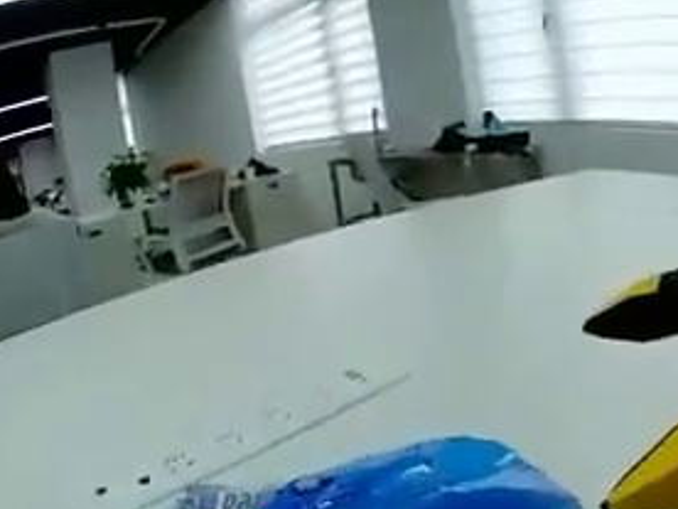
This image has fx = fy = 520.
shallower of the surface at 359,367 and the surface at 143,461	surface at 143,461
the surface at 259,434 depth (inches)	15
lens-to-surface at 350,43 distance (inches)	139
estimated 3D distance, the surface at 350,43 to the surface at 259,434 (inches)	141
distance camera to the surface at 249,193 (inches)	135
lens-to-surface at 372,50 distance (inches)	134
